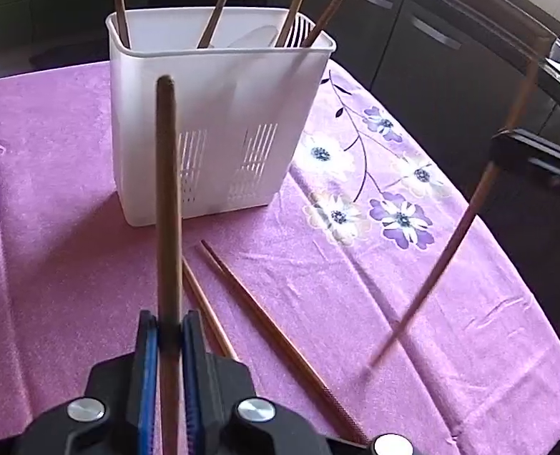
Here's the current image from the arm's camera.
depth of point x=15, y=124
Looks like 373 millimeters.

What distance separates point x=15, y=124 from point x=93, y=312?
Best guess: 231 millimeters.

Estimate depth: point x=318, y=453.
That's 72 millimeters.

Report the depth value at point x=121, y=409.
Point x=121, y=409 sits about 78 millimeters away.

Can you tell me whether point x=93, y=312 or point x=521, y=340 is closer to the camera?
Point x=93, y=312 is closer to the camera.

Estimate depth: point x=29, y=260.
289 millimeters, roughly.

